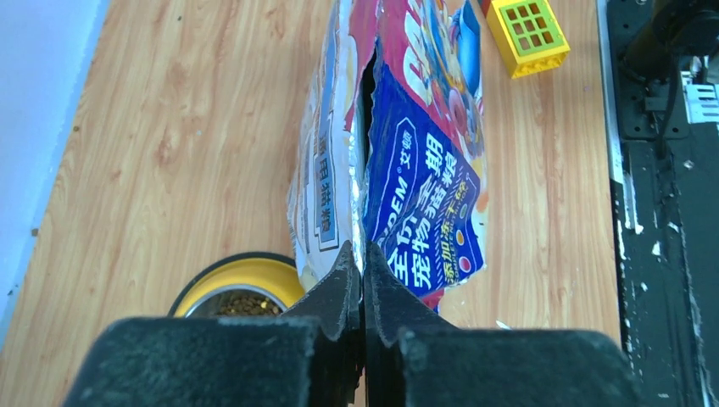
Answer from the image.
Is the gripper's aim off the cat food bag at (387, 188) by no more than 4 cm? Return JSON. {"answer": true}
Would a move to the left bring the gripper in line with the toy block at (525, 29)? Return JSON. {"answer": false}
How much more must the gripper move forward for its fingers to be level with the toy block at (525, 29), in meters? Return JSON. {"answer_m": 0.362}
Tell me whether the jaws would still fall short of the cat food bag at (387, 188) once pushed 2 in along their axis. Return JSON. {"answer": false}
